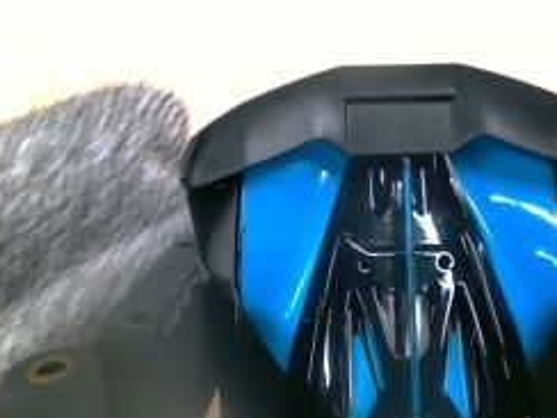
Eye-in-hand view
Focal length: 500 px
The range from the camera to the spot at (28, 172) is 9.7 centimeters.
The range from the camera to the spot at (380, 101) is 7.1 centimeters.
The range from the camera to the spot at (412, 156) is 7.3 centimeters.
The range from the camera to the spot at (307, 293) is 7.3 centimeters.
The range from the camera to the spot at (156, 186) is 10.9 centimeters.
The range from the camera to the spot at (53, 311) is 9.8 centimeters.
